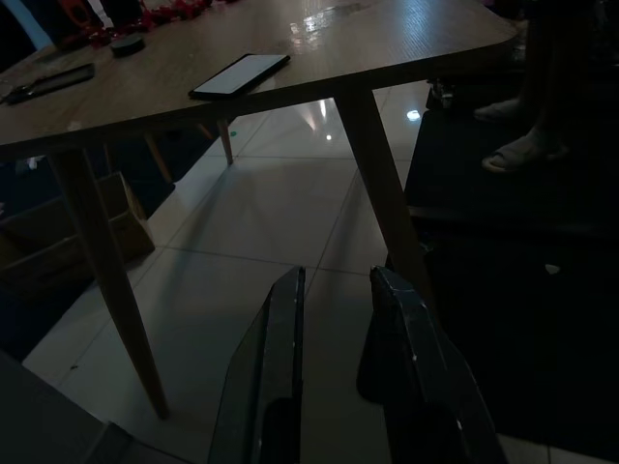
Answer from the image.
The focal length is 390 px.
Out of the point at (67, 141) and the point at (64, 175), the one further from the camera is the point at (64, 175).
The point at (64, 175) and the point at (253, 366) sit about 61.2 cm from each other.
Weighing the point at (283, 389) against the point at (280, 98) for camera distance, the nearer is the point at (283, 389).
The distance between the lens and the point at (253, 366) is 7.4 cm.
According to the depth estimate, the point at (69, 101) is 41.7 cm from the camera.
